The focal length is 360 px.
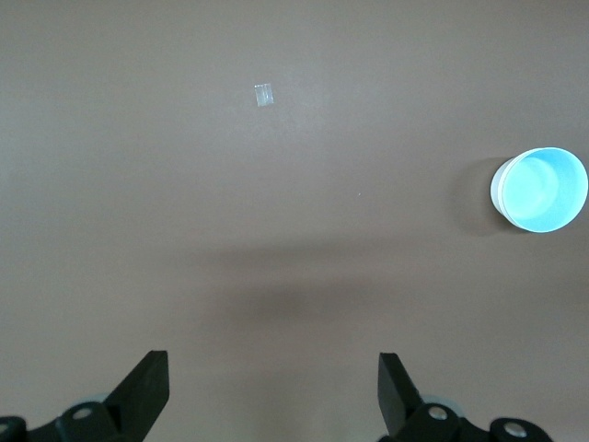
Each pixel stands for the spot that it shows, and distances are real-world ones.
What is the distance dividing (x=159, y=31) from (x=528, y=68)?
21.32 inches

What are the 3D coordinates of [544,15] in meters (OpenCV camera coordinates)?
(0.353, -0.300, 0.506)

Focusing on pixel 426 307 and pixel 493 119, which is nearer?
pixel 493 119

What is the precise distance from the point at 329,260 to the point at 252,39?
0.350m

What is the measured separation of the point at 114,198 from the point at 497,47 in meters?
0.619

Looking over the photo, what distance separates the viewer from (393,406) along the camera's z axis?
0.408 ft

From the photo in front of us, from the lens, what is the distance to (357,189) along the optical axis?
1.813ft

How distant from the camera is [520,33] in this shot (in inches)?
20.10

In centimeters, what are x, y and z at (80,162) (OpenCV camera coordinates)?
(-33.5, -9.7, 54.7)

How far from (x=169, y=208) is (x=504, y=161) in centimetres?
52.4

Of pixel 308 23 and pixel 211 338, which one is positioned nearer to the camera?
pixel 308 23

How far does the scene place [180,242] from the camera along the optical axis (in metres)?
0.569

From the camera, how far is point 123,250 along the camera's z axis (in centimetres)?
57.2

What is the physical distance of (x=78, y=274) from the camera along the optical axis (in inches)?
22.84

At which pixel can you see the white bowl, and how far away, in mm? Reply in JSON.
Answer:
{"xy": [500, 188], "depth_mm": 525}

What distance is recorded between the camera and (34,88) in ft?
1.731

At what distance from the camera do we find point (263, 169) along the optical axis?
54.8 centimetres
